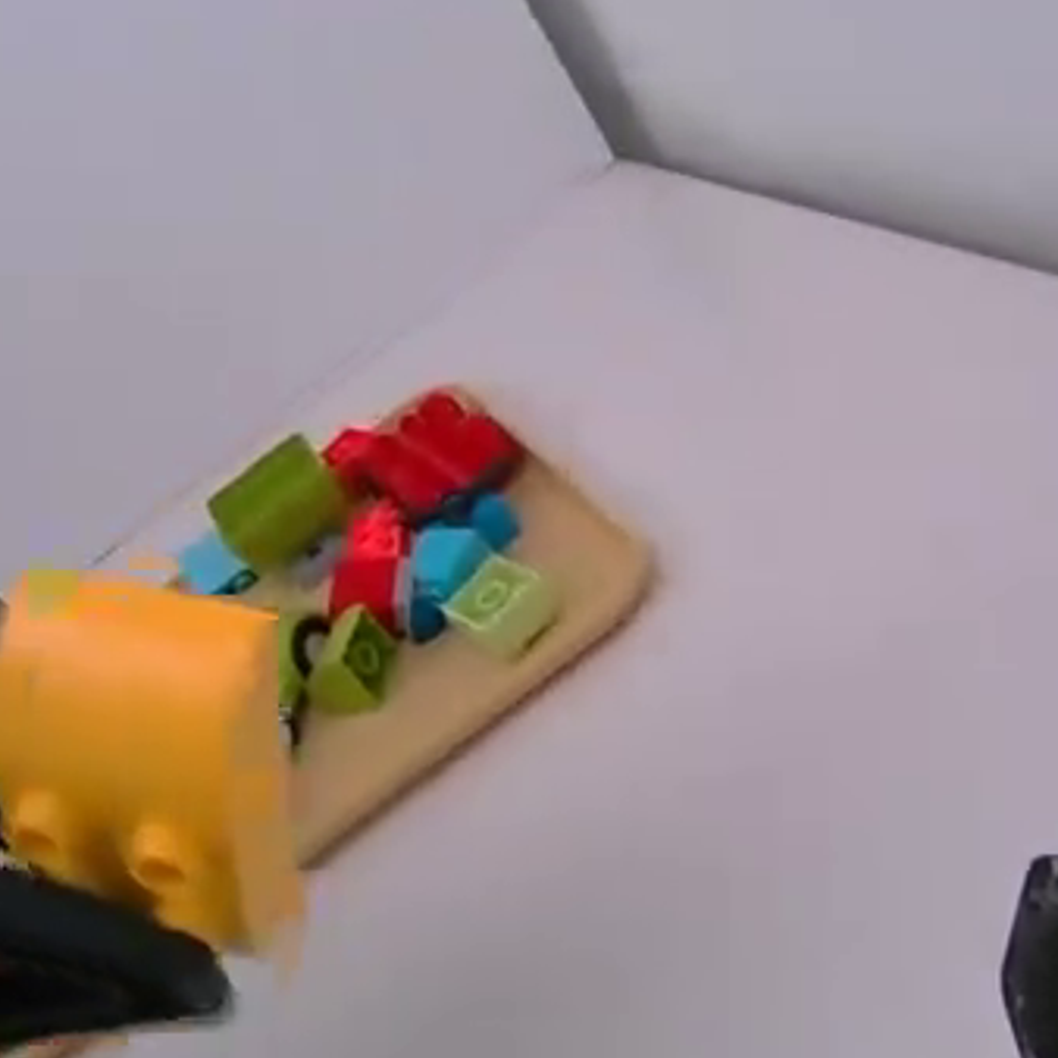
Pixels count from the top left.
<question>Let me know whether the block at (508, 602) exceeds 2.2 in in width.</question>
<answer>Nope</answer>
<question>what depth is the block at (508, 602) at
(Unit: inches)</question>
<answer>18.8 in</answer>
